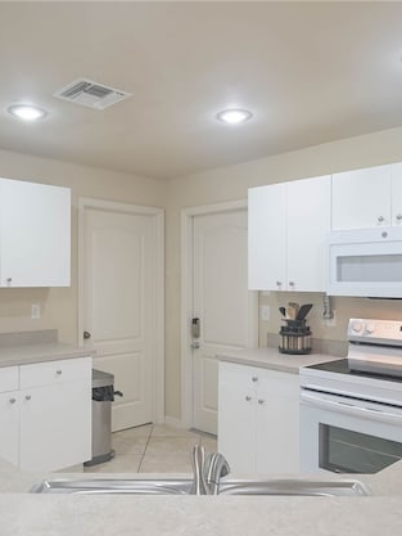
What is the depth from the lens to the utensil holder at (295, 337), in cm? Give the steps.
Edge pixels: (295, 319), (295, 354)
Actual size across the view ≈ 25.0 cm
Apparent size = 354 - 319 = 35 px
Focal length ≈ 470 px
Depth = focal length * actual size / apparent size = 470 * 25.0 / 35 = 335.7 cm
